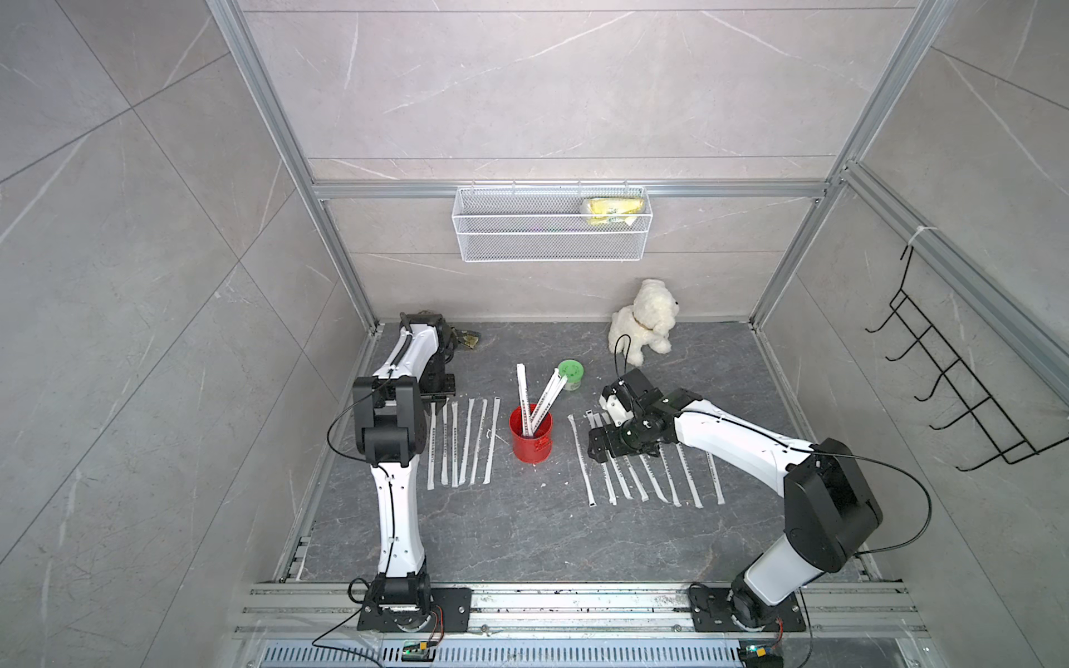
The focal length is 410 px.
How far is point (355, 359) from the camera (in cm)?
120.8
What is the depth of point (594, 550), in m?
0.826
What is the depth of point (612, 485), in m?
0.905
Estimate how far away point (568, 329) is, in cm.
120.6
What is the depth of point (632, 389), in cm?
71.0
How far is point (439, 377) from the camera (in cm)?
87.8
